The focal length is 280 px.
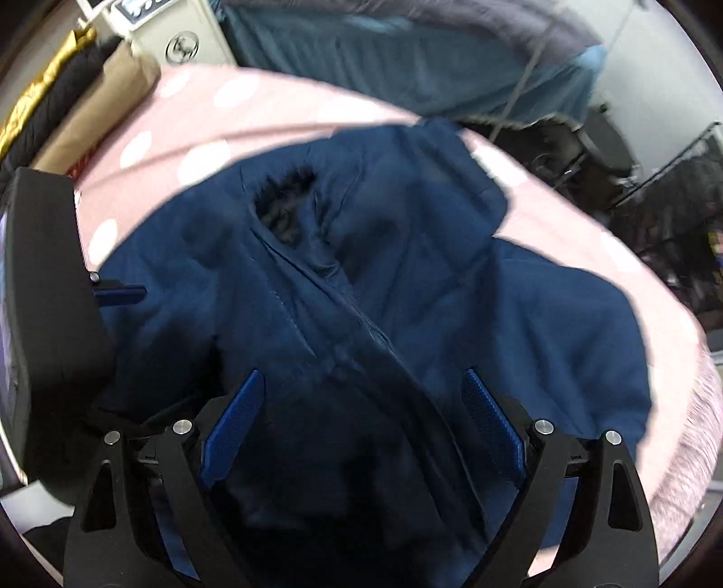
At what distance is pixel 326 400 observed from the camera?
0.112 metres

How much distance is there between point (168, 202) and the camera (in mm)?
206

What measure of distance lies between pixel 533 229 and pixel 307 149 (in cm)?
23.2

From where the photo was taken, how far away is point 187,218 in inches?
7.63

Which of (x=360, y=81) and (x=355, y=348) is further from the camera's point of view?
(x=360, y=81)

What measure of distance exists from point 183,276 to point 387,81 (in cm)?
87.7

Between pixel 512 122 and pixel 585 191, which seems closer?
pixel 512 122

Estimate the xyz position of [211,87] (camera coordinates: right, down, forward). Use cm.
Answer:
(-24.8, -34.7, 31.6)

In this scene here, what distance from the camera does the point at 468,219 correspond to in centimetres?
16.0

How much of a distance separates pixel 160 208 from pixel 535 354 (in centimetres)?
31.7

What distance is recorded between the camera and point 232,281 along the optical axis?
0.136 meters

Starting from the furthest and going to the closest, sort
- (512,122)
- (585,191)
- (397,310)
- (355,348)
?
(585,191) → (512,122) → (397,310) → (355,348)

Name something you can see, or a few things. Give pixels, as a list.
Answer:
- jacket [406,281]
- grey-blue quilt [384,49]
- cream box [180,40]

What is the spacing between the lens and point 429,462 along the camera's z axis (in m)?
0.098

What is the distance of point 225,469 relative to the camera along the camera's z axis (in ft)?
0.222

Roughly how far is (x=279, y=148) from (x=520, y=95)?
2.224 feet

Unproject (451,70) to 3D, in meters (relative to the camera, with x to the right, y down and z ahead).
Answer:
(0.241, -0.594, 0.528)

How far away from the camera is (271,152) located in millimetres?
211
